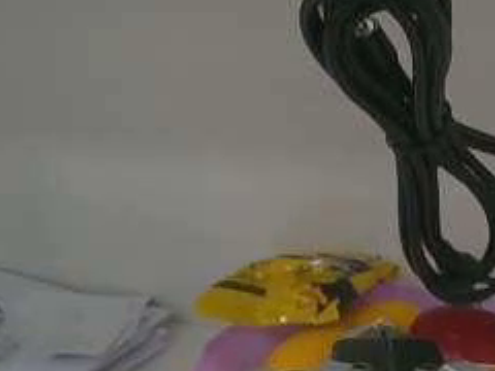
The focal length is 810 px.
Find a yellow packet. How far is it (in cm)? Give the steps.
Position in the image: (291, 289)
Endpoints: (202, 293), (371, 287)
Apparent size = sqrt((371 - 202)^2 + (293 - 287)^2) = 169 px
Actual size: about 10.0 cm
Depth = focal length * actual size / apparent size = 810 * 10.0 / 169 = 47.9 cm
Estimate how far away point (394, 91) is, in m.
0.23
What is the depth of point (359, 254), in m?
0.53
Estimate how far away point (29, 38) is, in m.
0.60
